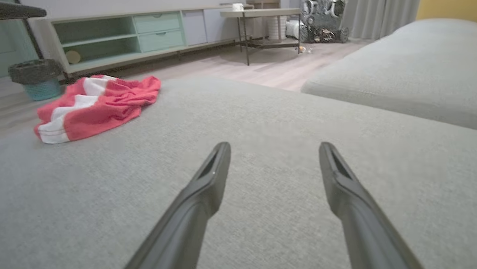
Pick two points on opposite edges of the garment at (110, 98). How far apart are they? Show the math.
Real size: about 19.9 cm
Edges: (40, 123), (160, 81)
Size in the image = sqrt((160 - 40)^2 + (123 - 81)^2) = 127 px
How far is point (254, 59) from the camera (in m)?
2.33
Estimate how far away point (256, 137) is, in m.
0.26
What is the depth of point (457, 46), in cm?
79.2
